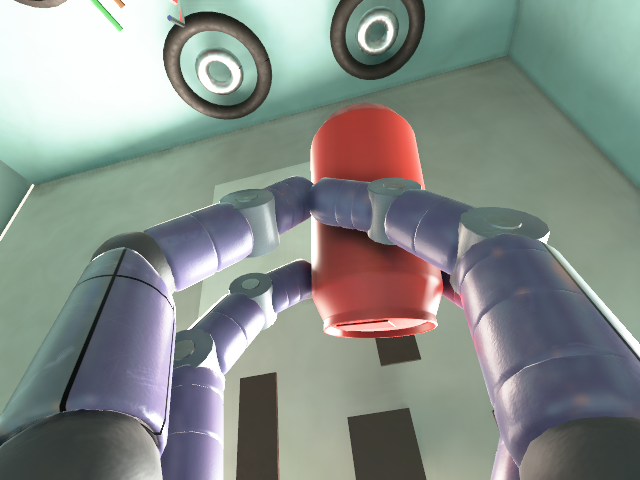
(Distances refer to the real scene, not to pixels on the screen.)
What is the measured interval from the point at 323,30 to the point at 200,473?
9.801 feet

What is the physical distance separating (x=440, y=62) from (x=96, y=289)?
3.367 metres

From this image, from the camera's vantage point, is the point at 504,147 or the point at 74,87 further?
the point at 74,87

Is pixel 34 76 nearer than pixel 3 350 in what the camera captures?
No

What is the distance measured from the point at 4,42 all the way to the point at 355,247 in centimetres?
355.7

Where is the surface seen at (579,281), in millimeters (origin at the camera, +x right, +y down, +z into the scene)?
(51, 8, 64)

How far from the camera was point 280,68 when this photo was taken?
2726 mm

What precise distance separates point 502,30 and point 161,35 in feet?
8.985

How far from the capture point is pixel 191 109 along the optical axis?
9.621 ft

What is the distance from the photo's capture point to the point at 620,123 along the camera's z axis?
73.55 inches

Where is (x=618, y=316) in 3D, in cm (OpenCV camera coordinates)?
(139.8, 35.8, 150.4)

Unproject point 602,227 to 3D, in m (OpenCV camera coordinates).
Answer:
(1.551, -0.069, 1.763)

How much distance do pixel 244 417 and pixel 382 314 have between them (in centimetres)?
157.2

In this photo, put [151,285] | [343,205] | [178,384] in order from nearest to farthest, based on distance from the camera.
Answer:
[151,285], [178,384], [343,205]

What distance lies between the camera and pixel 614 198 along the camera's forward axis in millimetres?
1843

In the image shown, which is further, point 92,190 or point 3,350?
point 92,190

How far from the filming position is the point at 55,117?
2859mm

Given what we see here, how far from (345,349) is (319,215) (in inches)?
66.47

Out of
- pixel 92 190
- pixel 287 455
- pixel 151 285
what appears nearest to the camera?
pixel 151 285

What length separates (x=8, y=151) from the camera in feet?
10.089

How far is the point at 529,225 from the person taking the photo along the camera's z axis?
82 mm

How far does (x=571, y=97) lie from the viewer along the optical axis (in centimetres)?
219.9

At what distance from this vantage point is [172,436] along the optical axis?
3.29 inches
